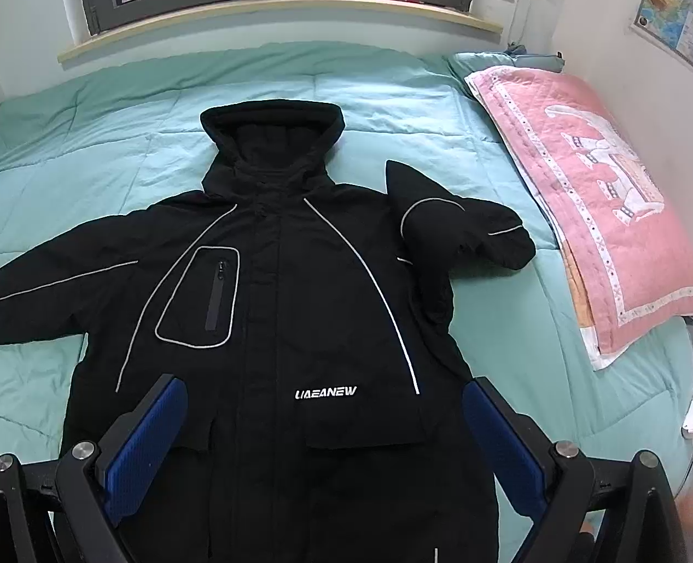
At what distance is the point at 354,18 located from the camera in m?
0.723

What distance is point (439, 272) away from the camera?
1.256ft

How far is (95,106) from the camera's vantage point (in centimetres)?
66.6

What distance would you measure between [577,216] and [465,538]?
553 millimetres

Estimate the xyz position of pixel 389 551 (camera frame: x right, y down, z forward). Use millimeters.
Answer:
(52, 293, 276)

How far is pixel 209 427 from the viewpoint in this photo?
34.0cm

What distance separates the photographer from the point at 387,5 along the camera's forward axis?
0.682m

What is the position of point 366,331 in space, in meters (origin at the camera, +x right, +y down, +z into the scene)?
(0.026, 0.065, 0.433)

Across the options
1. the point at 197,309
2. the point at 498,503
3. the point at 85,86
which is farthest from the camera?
the point at 85,86

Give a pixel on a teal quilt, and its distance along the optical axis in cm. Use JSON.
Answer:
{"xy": [72, 136], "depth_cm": 63.4}

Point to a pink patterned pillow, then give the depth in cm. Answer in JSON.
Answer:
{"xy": [590, 191], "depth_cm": 50.2}

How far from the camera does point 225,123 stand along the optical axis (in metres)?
0.571

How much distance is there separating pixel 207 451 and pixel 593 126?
941 millimetres

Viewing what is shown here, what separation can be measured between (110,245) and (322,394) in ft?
1.338

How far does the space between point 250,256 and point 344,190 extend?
194 millimetres

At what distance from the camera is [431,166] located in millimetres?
637

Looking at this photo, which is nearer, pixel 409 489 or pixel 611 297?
pixel 409 489

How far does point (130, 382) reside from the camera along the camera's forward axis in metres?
0.348

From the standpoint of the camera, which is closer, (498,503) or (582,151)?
(498,503)

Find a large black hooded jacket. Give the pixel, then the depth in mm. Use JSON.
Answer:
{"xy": [296, 333], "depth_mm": 426}
